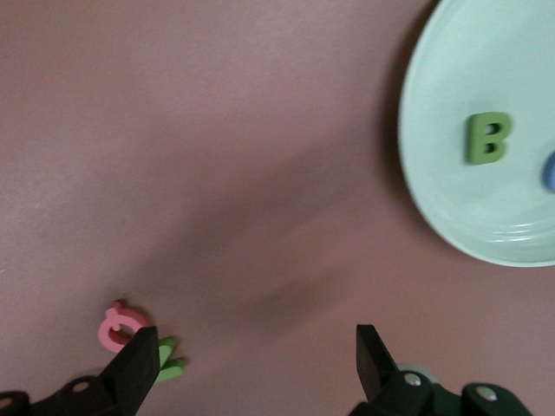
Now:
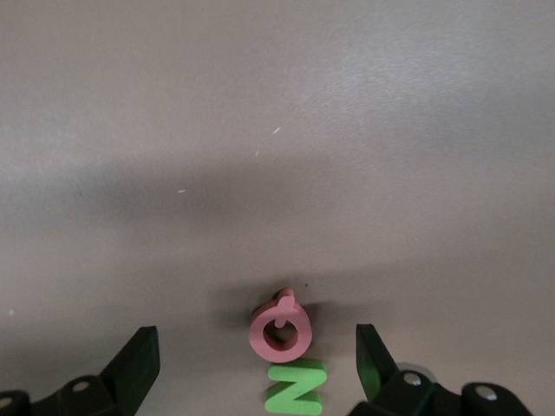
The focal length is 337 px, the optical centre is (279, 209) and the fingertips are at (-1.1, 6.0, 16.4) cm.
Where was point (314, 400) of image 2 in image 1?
[173, 366]
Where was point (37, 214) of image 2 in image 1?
out of view
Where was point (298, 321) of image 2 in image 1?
[133, 323]
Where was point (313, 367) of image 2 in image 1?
[162, 344]
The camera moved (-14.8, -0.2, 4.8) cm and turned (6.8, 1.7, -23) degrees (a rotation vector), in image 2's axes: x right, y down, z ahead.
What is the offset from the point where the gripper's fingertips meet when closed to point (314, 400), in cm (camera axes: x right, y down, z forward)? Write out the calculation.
Match in image 1: (173, 366)
Lens distortion: small
With the camera's turn undone = (173, 366) rotated by (-6.8, -1.7, 23) degrees = (91, 358)
Parallax in x = 91 - 314 = -223 px
Pixels from centre = 91 - 279 = -188 px
Depth = (focal length × move right - pixels from centre × move ahead) / parallax = (337 × (-14.8) - (-188) × 4.8) / (-223) = (-4987.6 - (-902.4)) / (-223) = -4085.2 / (-223) = 18.3 cm
Right of the camera = (x - centre x) × depth / focal length = (314 - 279) × 18.3 / 337 = 1.9 cm
Down from the camera = (y - centre y) × depth / focal length = (400 - 209) × 18.3 / 337 = 10.4 cm
Offset = (right, down, depth) - fingertips = (1.9, 10.4, 18.3) - (-1.1, 6.0, 16.4) = (3.0, 4.4, 1.9) cm
If I closed now, would that point be between the fingertips? no
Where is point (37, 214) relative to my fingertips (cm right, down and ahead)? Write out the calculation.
Match in image 1: out of view, so can't triangulate
Estimated depth ≈ 17.0 cm
Right of the camera ≈ -12.4 cm
Down from the camera ≈ 0.3 cm
Offset = (right, down, depth) - fingertips = (-12.4, 0.3, 17.0) - (-1.1, 6.0, 16.4) = (-11.3, -5.7, 0.6) cm
If I closed now, would that point be between the fingertips? no
